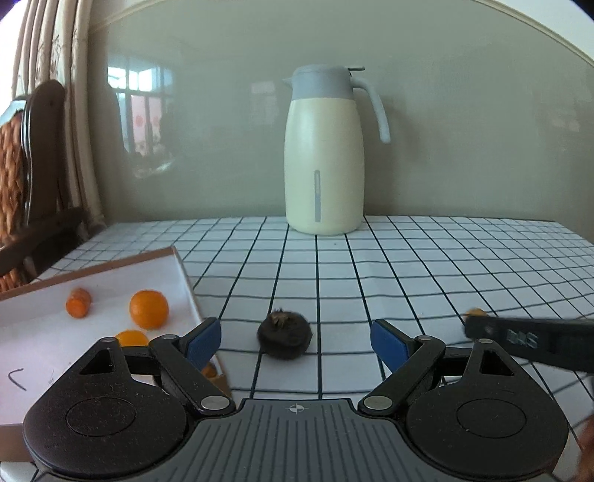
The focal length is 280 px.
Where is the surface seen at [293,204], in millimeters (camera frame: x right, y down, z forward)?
(-5, -83, 439)

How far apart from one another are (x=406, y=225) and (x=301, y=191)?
8.13 inches

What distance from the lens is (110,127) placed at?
0.500 m

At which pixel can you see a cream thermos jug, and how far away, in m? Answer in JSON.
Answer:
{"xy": [324, 156], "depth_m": 0.387}

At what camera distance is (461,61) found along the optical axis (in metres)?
0.399

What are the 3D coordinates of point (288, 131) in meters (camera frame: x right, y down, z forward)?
(-0.012, -0.195, 0.401)

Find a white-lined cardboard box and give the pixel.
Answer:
[178,267]

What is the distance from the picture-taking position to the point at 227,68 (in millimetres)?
450

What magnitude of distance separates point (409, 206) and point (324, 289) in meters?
0.349

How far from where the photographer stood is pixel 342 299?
28.1 centimetres

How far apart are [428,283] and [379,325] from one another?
8.23 inches

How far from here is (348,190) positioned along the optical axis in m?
0.415

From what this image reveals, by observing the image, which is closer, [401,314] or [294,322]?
[294,322]

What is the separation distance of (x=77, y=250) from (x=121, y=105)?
0.348 meters

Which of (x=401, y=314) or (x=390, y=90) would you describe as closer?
(x=401, y=314)

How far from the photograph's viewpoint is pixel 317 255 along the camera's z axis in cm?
37.7

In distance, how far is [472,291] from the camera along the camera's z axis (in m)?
0.273

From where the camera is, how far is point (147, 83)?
1.509 ft

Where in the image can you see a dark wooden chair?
(41, 156)

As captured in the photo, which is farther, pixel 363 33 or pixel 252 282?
pixel 363 33
